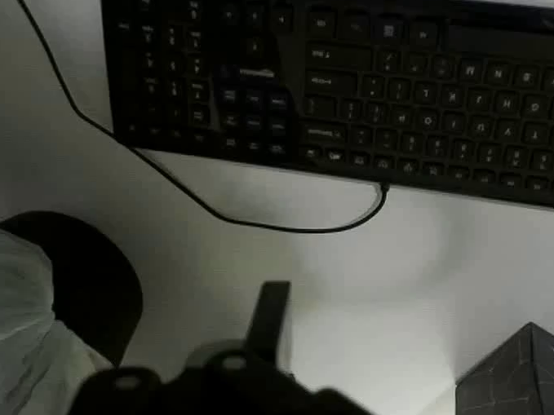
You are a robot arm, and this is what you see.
How far away from the viewer does the point at x=95, y=194 sit? Answer in a sentence.
Answer:
From the lens, the point at x=95, y=194 is about 58.1 cm away.
How far away from the viewer does the keyboard @ x=413, y=99 sit? Answer in a sentence.
Answer:
The distance between the camera and the keyboard @ x=413, y=99 comes out to 43.0 cm.
How far into the scene is the point at x=11, y=371, counting from the camera? Answer in a sentence.
Answer:
The distance from the camera to the point at x=11, y=371 is 39.5 cm.
please estimate depth for the point at x=553, y=346
Answer in a sentence.
Answer:
The distance between the camera and the point at x=553, y=346 comes out to 48.7 cm.
camera to the point at x=271, y=171 distance pls
Answer in a sentence.
Answer:
The camera is separated from the point at x=271, y=171 by 51.1 cm.
Quick one: the point at x=8, y=234 or the point at x=328, y=386, which is farther out from the camera? Answer in a sentence.
Answer:
Of the point at x=328, y=386 and the point at x=8, y=234, the more distant from the viewpoint is the point at x=328, y=386.
Would you say the point at x=232, y=238 sits under 70 cm away from the camera? Answer yes or no.
Answer:
yes
